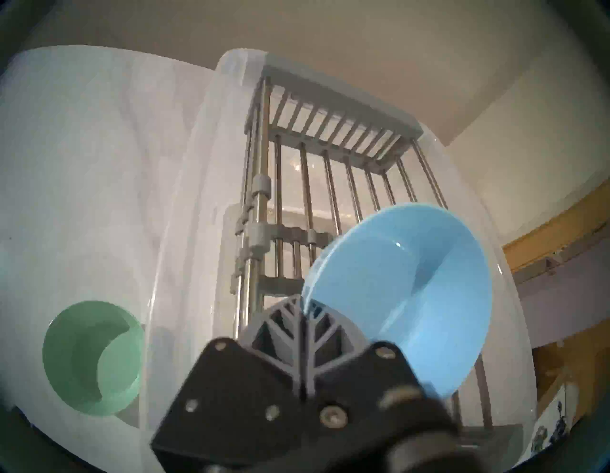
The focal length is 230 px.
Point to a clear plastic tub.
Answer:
[198, 164]

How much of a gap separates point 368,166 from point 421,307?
225mm

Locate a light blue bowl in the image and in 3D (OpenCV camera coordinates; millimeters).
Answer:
(405, 290), at (81, 43, 177)

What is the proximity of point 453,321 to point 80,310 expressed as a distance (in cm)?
34.7

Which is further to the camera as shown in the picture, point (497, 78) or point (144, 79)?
point (497, 78)

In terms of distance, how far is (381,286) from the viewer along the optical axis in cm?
17.0

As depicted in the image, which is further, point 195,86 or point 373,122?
point 195,86

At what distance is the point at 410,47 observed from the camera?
711 mm

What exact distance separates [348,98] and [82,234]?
38.9cm

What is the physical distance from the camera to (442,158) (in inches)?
11.78

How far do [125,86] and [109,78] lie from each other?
5.6 cm

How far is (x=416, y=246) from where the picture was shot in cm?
17.0

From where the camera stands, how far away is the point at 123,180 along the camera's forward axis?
0.33 meters

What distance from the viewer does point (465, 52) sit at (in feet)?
2.27

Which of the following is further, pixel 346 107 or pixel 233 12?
pixel 233 12

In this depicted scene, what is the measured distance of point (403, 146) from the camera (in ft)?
1.03

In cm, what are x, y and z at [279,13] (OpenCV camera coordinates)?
(-7.6, -71.2, 63.2)

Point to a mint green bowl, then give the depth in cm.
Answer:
[88, 357], 20.9 cm

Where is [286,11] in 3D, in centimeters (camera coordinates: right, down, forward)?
(-5.4, -71.5, 62.6)

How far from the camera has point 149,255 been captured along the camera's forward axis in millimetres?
299
